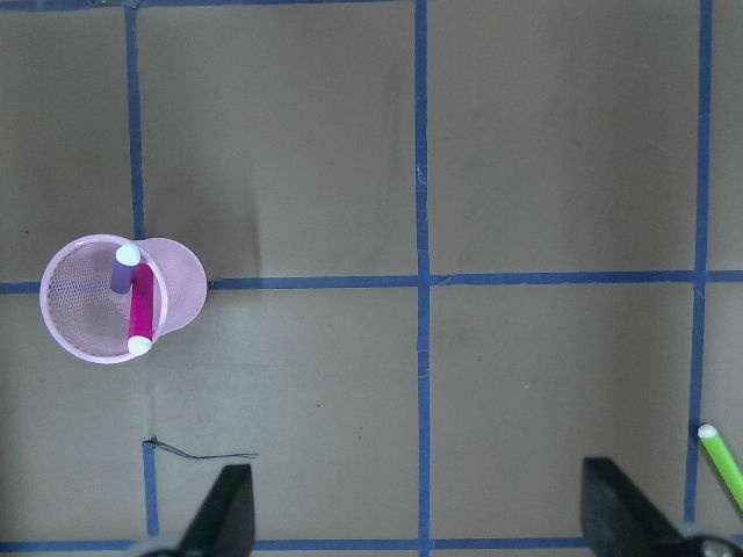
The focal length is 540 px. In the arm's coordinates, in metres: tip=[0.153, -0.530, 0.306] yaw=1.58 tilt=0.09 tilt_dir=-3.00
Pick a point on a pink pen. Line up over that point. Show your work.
Pink pen: at (141, 316)
Spot straight below the gripper: (394, 337)
Gap right in the picture ≈ -0.176 m
Gap up in the picture ≈ 0.032 m
Picture right, in the arm's axes = (cos(yaw), sin(yaw)) = (cos(1.58), sin(1.58)) = (-0.009, 1.000)
Picture up, in the arm's axes = (-sin(yaw), cos(yaw)) = (-1.000, -0.009)
Move = gap right × picture right + gap up × picture up = -0.176 × (-0.009, 1.000) + 0.032 × (-1.000, -0.009) = (-0.030, -0.176) m
New position = tip + move = (0.153, -0.530) + (-0.030, -0.176) = (0.123, -0.706) m
Distance to move = √((-0.030)² + (-0.176)²) = 0.179 m
Lined up before moving (within 0.02 m)? 0.179 ≥ 0.02, so no
